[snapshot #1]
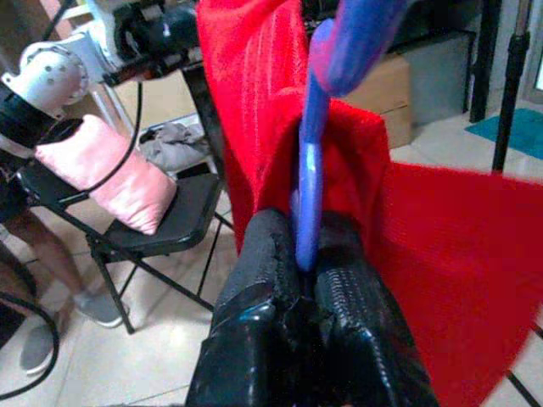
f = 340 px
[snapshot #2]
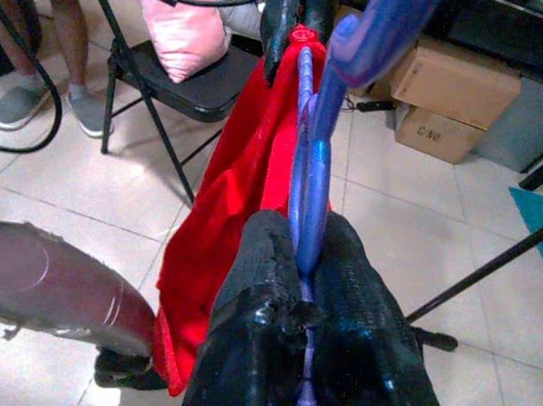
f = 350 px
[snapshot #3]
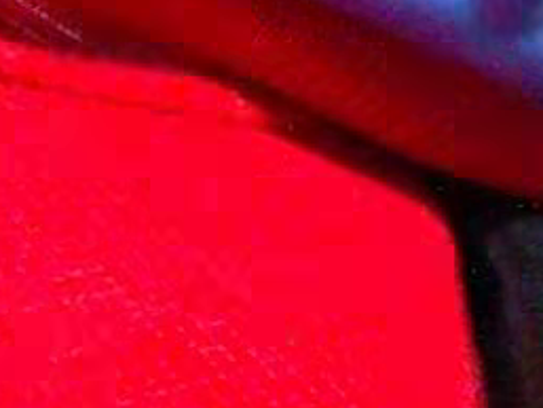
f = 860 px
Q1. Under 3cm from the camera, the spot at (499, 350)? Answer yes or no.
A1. no

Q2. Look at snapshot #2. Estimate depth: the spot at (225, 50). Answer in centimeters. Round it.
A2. 102cm

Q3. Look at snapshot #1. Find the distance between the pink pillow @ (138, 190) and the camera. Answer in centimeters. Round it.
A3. 99cm

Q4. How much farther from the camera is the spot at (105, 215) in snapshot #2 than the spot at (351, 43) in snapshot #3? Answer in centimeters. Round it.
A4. 97cm

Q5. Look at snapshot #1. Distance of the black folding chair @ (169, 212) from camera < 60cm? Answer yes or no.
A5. no

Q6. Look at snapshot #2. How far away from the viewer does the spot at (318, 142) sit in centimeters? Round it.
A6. 7cm

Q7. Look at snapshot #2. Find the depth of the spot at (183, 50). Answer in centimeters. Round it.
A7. 90cm

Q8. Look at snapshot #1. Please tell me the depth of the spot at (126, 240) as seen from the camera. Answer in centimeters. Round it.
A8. 98cm

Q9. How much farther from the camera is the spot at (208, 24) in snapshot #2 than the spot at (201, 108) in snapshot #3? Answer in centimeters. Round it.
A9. 85cm

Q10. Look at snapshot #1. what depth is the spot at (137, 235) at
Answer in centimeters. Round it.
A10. 98cm

